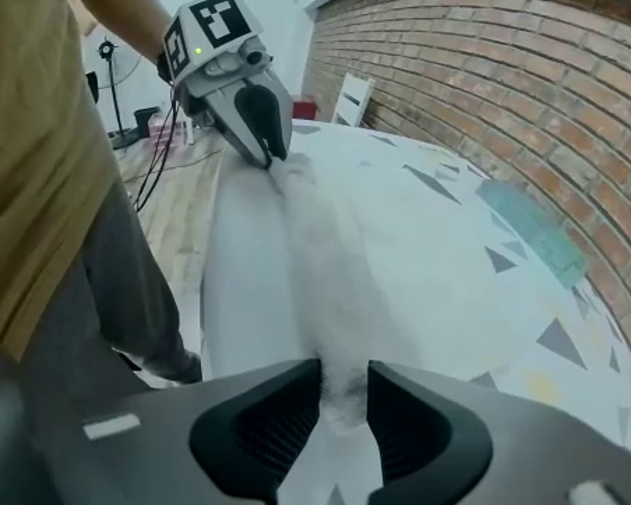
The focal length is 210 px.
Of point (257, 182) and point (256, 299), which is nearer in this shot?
point (256, 299)

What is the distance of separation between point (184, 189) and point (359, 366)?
175.0 centimetres

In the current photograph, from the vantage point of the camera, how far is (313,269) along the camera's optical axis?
0.15m

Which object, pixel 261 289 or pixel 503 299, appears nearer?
pixel 261 289

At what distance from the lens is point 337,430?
0.10m

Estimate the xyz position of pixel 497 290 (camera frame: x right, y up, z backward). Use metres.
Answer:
(0.186, -0.039, -0.164)

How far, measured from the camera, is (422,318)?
0.441 ft

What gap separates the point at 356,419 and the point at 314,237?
129 mm

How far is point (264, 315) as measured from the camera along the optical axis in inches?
4.85

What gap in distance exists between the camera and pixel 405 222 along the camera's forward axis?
21.5cm

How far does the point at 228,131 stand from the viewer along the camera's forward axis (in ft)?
0.66

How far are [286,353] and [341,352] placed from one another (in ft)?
0.11

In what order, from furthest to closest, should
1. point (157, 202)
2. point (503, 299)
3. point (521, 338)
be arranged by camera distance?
1. point (157, 202)
2. point (503, 299)
3. point (521, 338)

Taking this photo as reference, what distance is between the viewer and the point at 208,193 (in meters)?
1.44

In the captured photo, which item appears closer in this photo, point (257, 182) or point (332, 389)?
point (332, 389)

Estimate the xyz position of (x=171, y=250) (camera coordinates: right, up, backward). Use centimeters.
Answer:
(-80.2, 1.6, -107.5)

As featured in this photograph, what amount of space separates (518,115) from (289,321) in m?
0.66

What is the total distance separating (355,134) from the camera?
0.41 metres

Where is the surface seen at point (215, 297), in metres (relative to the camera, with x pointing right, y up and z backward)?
(-0.064, -0.028, -0.129)

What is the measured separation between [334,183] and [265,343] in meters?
0.19

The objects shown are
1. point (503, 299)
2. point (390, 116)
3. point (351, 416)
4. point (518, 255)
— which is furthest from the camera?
point (390, 116)

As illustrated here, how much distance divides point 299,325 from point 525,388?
0.604ft

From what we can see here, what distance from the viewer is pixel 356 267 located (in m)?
0.16
